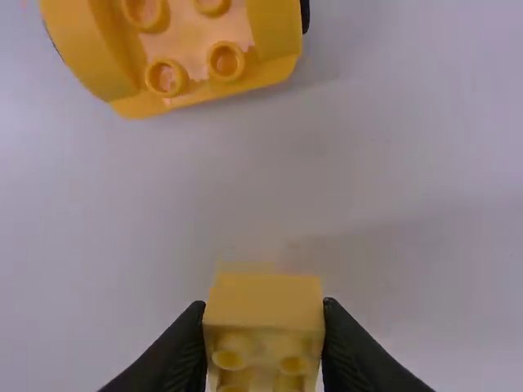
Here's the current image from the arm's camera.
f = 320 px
The three-part move needed to put the fingertips on the yellow block at pixel (263, 298) is 0.0 cm to the left, 0.9 cm up and 0.2 cm back.
